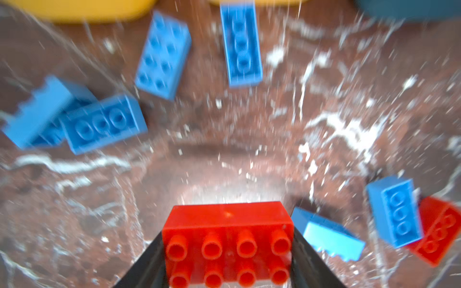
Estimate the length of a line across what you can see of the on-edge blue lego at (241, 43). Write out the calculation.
Actual size: about 3.2 cm
Edge pixels: (224, 46), (259, 42)
Size in pixels = sqrt((259 - 224)^2 + (46 - 42)^2) = 35 px
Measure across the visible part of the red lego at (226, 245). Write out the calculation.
Actual size: about 5.8 cm
Edge pixels: (164, 248), (291, 243)
Size in pixels = sqrt((291 - 164)^2 + (248 - 243)^2) = 127 px
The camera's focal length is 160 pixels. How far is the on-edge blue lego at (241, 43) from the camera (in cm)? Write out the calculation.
Distance from the camera = focal length * actual size / size in pixels = 160 * 3.2 / 35 = 14.6 cm
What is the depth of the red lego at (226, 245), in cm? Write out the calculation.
Distance from the camera = focal length * actual size / size in pixels = 160 * 5.8 / 127 = 7.3 cm
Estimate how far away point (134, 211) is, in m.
0.180
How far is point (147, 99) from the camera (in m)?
0.172
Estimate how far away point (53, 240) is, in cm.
17.8
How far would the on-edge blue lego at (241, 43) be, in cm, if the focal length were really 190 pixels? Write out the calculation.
Distance from the camera = focal length * actual size / size in pixels = 190 * 3.2 / 35 = 17.4 cm
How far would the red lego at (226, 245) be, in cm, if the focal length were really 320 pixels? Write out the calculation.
Distance from the camera = focal length * actual size / size in pixels = 320 * 5.8 / 127 = 14.6 cm
